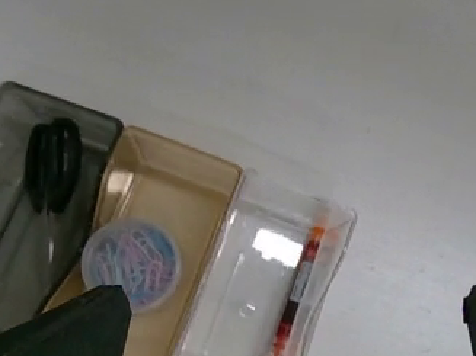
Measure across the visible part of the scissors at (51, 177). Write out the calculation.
Real size ≈ 8.3 cm
Edge pixels: (46, 237), (56, 119)
Size in pixels = √((56 − 46)² + (237 − 119)²) = 118 px
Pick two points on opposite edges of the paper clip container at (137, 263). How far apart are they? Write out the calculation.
Real size ≈ 5.8 cm
Edge pixels: (90, 240), (174, 285)
Size in pixels = √((174 − 90)² + (285 − 240)²) = 95 px
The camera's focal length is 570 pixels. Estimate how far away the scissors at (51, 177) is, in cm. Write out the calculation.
Depth = focal length × real size / size in pixels = 570 × 8.3 / 118 = 40.1 cm
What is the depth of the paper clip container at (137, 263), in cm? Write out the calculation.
Depth = focal length × real size / size in pixels = 570 × 5.8 / 95 = 34.8 cm
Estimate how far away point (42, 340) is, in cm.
10.5
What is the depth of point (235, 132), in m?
0.433
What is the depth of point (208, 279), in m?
0.409
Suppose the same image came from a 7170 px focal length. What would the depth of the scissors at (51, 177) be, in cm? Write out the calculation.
Depth = focal length × real size / size in pixels = 7170 × 8.3 / 118 = 504.3 cm
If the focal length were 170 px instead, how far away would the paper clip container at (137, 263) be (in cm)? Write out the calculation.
Depth = focal length × real size / size in pixels = 170 × 5.8 / 95 = 10.4 cm
